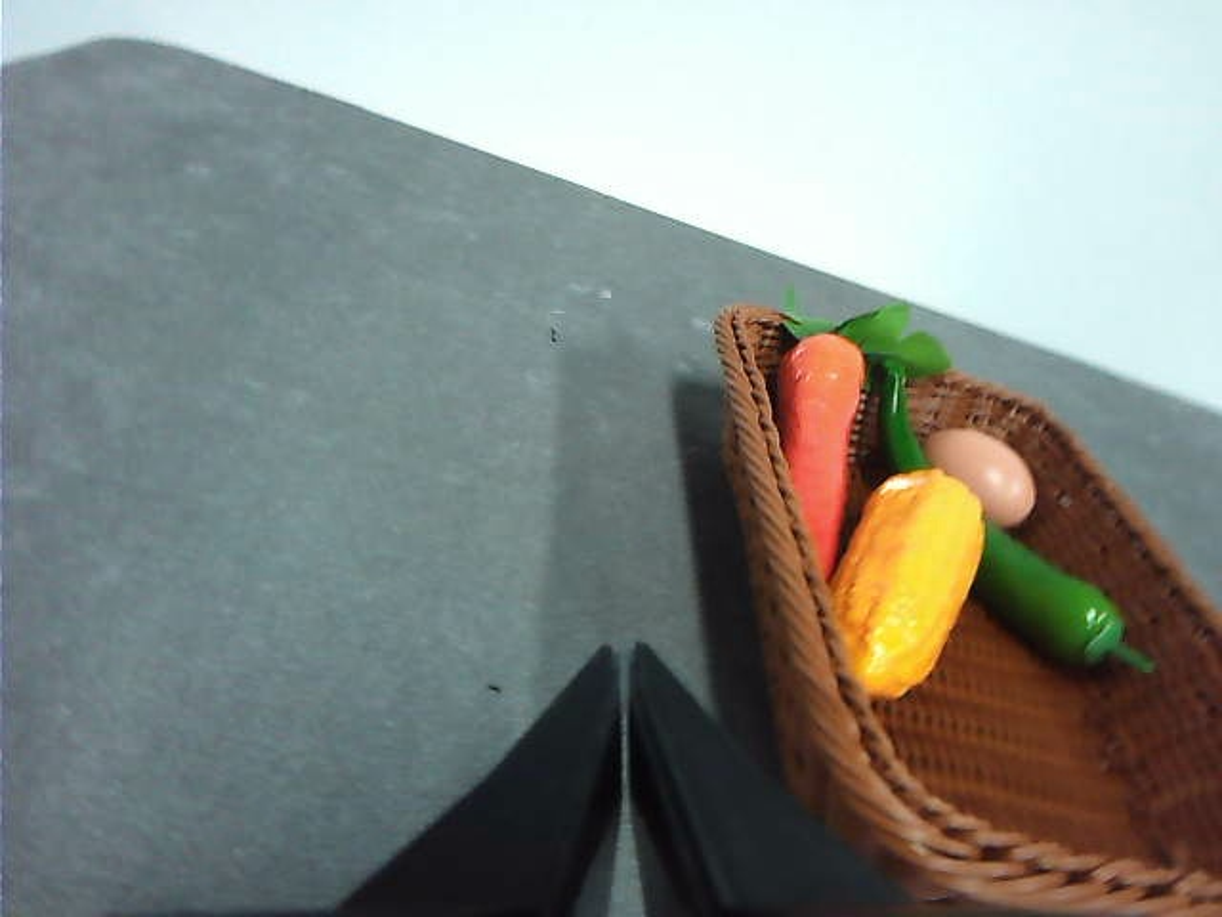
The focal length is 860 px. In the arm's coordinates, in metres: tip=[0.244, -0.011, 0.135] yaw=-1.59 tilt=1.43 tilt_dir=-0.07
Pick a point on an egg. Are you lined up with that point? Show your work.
Egg: pixel (982, 474)
Where the gripper would land if lowered straight down: below the picture
Error right in the picture ~ 0.201 m
Error up in the picture ~ 0.265 m
Picture right, in the arm's axes = (cos(yaw), sin(yaw)) = (cos(-1.59), sin(-1.59)) = (-0.019, -1.000)
Picture up, in the arm's axes = (-sin(yaw), cos(yaw)) = (1.000, -0.019)
Move = error right * picture right + error up * picture up = 0.201 * (-0.019, -1.000) + 0.265 * (1.000, -0.019) = (0.261, -0.206) m
Goal = tip + move = (0.244, -0.011) + (0.261, -0.206) = (0.505, -0.217) m
Length of the move = sqrt(0.261**2 + (-0.206)**2) = 0.333 m
Lined up (within 0.02 m)? 0.333 >= 0.02, so no
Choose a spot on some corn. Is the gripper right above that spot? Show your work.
Corn: pixel (907, 575)
Where the gripper would land if lowered straight down: below the picture
Error right in the picture ~ 0.120 m
Error up in the picture ~ 0.143 m
Picture right, in the arm's axes = (cos(yaw), sin(yaw)) = (cos(-1.59), sin(-1.59)) = (-0.019, -1.000)
Picture up, in the arm's axes = (-sin(yaw), cos(yaw)) = (1.000, -0.019)
Move = error right * picture right + error up * picture up = 0.120 * (-0.019, -1.000) + 0.143 * (1.000, -0.019) = (0.141, -0.123) m
Goal = tip + move = (0.244, -0.011) + (0.141, -0.123) = (0.385, -0.134) m
Length of the move = sqrt(0.141**2 + (-0.123)**2) = 0.187 m
Lined up (within 0.02 m)? 0.187 >= 0.02, so no
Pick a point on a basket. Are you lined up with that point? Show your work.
Basket: pixel (802, 650)
Where the gripper would land if lowered straight down: below the picture
Error right in the picture ~ 0.069 m
Error up in the picture ~ 0.086 m
Picture right, in the arm's axes = (cos(yaw), sin(yaw)) = (cos(-1.59), sin(-1.59)) = (-0.019, -1.000)
Picture up, in the arm's axes = (-sin(yaw), cos(yaw)) = (1.000, -0.019)
Move = error right * picture right + error up * picture up = 0.069 * (-0.019, -1.000) + 0.086 * (1.000, -0.019) = (0.085, -0.071) m
Goal = tip + move = (0.244, -0.011) + (0.085, -0.071) = (0.329, -0.082) m
Length of the move = sqrt(0.085**2 + (-0.071)**2) = 0.111 m
Lined up (within 0.02 m)? 0.111 >= 0.02, so no
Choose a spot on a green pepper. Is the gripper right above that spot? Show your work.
Green pepper: pixel (1039, 595)
Where the gripper would land if lowered straight down: below the picture
Error right in the picture ~ 0.203 m
Error up in the picture ~ 0.188 m
Picture right, in the arm's axes = (cos(yaw), sin(yaw)) = (cos(-1.59), sin(-1.59)) = (-0.019, -1.000)
Picture up, in the arm's axes = (-sin(yaw), cos(yaw)) = (1.000, -0.019)
Move = error right * picture right + error up * picture up = 0.203 * (-0.019, -1.000) + 0.188 * (1.000, -0.019) = (0.184, -0.207) m
Goal = tip + move = (0.244, -0.011) + (0.184, -0.207) = (0.428, -0.218) m
Length of the move = sqrt(0.184**2 + (-0.207)**2) = 0.277 m
Lined up (within 0.02 m)? 0.277 >= 0.02, so no
